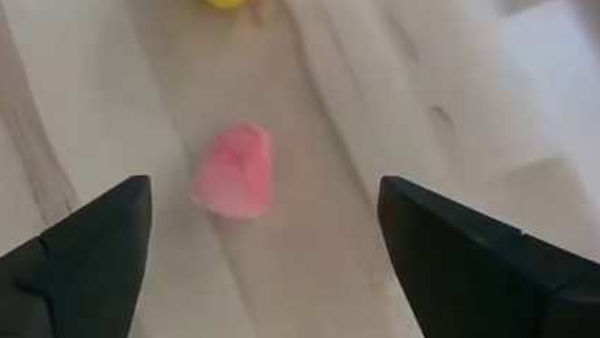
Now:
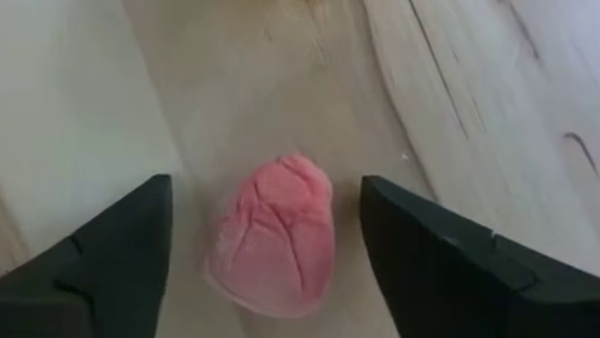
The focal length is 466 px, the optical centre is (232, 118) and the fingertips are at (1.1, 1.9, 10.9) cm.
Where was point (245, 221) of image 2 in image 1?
[216, 162]
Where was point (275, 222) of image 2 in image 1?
[234, 161]
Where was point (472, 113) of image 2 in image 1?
[370, 95]
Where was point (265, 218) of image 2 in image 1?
[228, 159]
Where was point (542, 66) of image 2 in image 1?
[418, 63]
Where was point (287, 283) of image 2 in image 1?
[241, 195]
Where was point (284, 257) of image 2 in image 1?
[239, 180]
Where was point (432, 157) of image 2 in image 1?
[343, 123]
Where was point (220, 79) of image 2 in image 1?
[199, 78]
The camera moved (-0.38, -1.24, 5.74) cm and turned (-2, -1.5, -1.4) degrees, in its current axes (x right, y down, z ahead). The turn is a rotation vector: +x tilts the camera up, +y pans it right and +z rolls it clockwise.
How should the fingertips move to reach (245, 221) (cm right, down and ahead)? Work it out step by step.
In image 1: (216, 162)
Lens distortion: small
Corrected for the turn = (216, 162) rotated by (2, 1.5, 1.4) degrees = (227, 145)
Parallax in y = 145 - 221 = -76 px
Pixels from centre = 145 - 118 = 27 px
Depth = (focal length * move down - pixels from centre * move ahead) / parallax = (466 * (-1.24) - 27 * 5.74) / (-76) = (-577.84 - 154.98) / (-76) = -732.82 / (-76) = 9.6 cm
Right of the camera = (x - centre x) * depth / focal length = (245 - 232) * 9.6 / 466 = 0.3 cm
Down from the camera = (y - centre y) * depth / focal length = (221 - 118) * 9.6 / 466 = 2.1 cm
Offset = (right, down, depth) - fingertips = (0.3, 2.1, 9.6) - (1.1, 1.9, 10.9) = (-0.8, 0.2, -1.3) cm
Between the fingers? yes
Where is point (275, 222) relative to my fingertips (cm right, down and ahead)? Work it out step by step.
In image 1: (234, 161)
Lens distortion: small
Corrected for the turn = (234, 161) rotated by (2, 1.5, 1.4) degrees = (245, 145)
Parallax in y = 145 - 222 = -77 px
Pixels from centre = 145 - 118 = 27 px
Depth = (focal length * move down - pixels from centre * move ahead) / parallax = (466 * (-1.24) - 27 * 5.74) / (-77) = (-577.84 - 154.98) / (-77) = -732.82 / (-77) = 9.5 cm
Right of the camera = (x - centre x) * depth / focal length = (275 - 232) * 9.5 / 466 = 0.9 cm
Down from the camera = (y - centre y) * depth / focal length = (222 - 118) * 9.5 / 466 = 2.1 cm
Offset = (right, down, depth) - fingertips = (0.9, 2.1, 9.5) - (1.1, 1.9, 10.9) = (-0.2, 0.2, -1.4) cm
Between the fingers? yes
